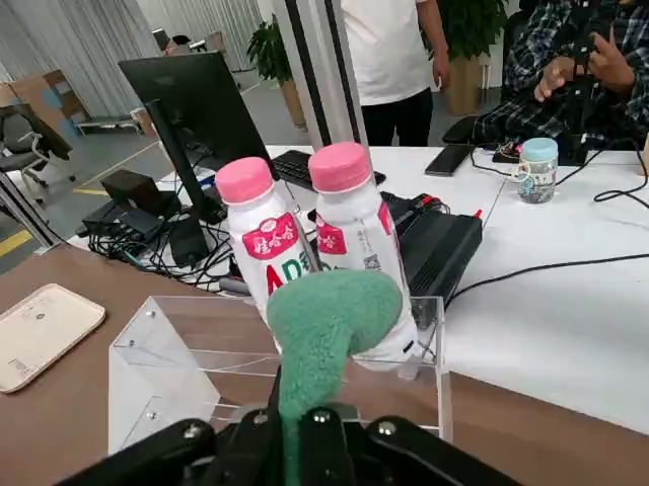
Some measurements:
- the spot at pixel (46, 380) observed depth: 72.4 centimeters
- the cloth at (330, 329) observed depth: 14.0 centimeters
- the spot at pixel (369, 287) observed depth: 15.8 centimeters
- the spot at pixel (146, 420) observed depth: 45.7 centimeters
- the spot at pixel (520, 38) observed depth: 106.0 centimeters
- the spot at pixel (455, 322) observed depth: 61.3 centimeters
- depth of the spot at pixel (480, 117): 121.1 centimeters
